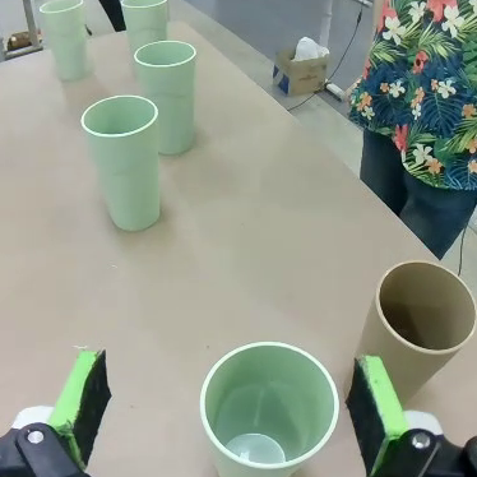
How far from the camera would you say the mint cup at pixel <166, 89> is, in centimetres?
approx. 62.4 centimetres
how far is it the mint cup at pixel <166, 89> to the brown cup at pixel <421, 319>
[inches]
approx. 17.6 inches
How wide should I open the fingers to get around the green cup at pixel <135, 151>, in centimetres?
approx. 7.4 centimetres
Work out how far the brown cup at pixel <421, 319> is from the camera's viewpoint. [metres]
approx. 0.373 metres
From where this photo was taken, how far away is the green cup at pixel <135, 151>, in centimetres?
approx. 50.5 centimetres
